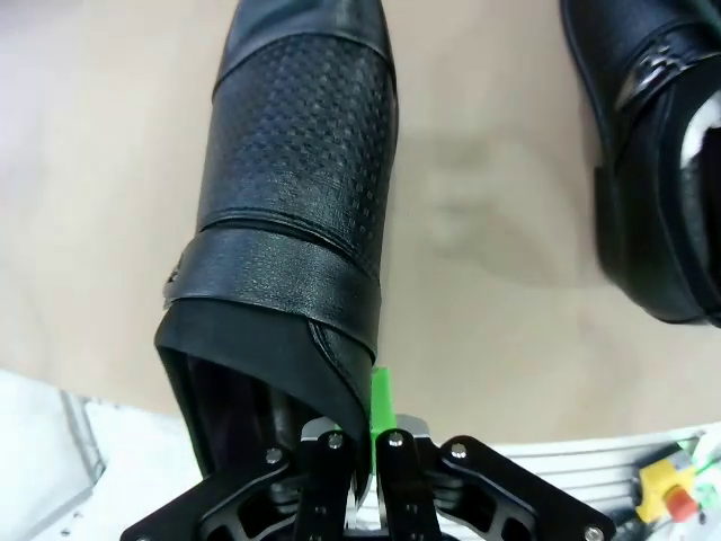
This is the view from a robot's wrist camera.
closer: the buckled strap near column 276, row 271 or the point at column 291, row 33:
the buckled strap near column 276, row 271
depth to the point at column 523, row 56:
0.191 m
d(the buckled strap near column 276, row 271, the point at column 526, row 406):
0.212 m
